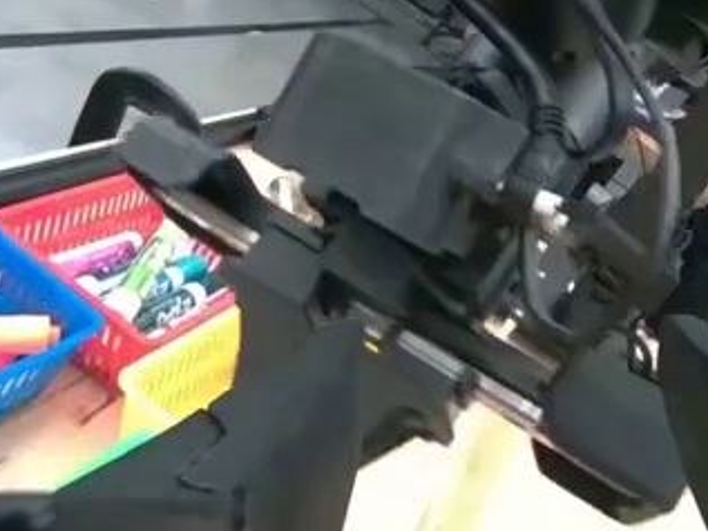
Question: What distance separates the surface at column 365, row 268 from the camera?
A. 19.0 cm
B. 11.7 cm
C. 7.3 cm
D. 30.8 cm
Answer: A.

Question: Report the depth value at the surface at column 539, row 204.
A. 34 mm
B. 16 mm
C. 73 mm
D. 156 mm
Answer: D.

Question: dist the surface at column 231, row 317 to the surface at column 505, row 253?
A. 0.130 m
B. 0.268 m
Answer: B.

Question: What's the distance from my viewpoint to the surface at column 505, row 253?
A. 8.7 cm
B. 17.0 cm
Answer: B.

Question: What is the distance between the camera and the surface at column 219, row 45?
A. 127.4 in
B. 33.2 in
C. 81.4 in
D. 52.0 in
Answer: A.

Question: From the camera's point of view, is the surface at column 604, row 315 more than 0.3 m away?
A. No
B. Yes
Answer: A.

